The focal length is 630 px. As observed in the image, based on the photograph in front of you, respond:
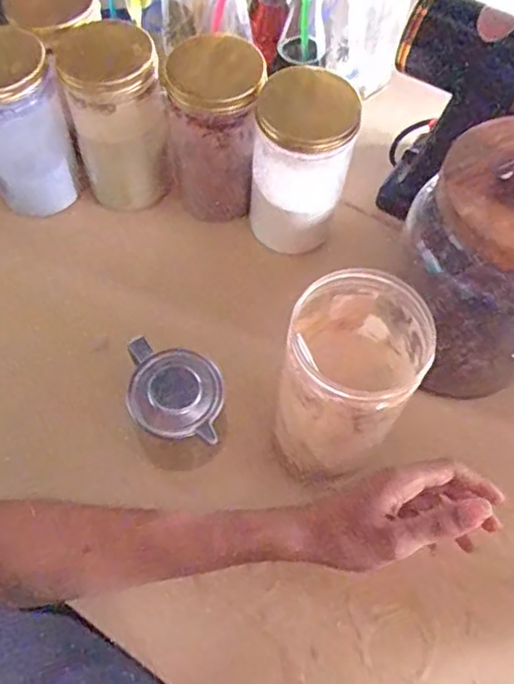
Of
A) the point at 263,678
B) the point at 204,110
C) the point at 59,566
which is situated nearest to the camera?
the point at 59,566

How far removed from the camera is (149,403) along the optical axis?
1.625 feet

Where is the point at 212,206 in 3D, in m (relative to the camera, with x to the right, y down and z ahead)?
(-0.046, -0.142, 0.653)

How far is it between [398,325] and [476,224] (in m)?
0.086

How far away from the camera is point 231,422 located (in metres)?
0.558

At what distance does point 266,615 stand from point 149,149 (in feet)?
1.439

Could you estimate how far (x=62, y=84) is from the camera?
0.541 m

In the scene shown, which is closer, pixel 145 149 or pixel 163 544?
pixel 163 544

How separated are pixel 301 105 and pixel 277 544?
369 millimetres

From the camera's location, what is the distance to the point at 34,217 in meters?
0.653

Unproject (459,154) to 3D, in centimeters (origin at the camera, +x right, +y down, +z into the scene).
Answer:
(14.3, -13.3, 45.0)

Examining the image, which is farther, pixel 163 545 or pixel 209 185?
pixel 209 185

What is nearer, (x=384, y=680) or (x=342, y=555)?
(x=342, y=555)

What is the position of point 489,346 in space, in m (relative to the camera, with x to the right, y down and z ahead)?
(0.200, 0.004, 0.553)

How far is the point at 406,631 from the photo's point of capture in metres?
0.511

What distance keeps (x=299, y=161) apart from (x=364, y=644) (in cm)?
39.7

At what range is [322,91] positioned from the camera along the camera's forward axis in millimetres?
546

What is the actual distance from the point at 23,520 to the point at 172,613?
5.36 inches

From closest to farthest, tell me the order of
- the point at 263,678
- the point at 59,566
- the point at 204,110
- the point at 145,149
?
the point at 59,566 → the point at 263,678 → the point at 204,110 → the point at 145,149

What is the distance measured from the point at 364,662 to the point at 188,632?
0.453 feet

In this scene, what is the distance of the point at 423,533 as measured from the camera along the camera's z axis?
434 millimetres

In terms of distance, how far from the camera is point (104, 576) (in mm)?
437

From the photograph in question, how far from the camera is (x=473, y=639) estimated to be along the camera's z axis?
1.672 feet
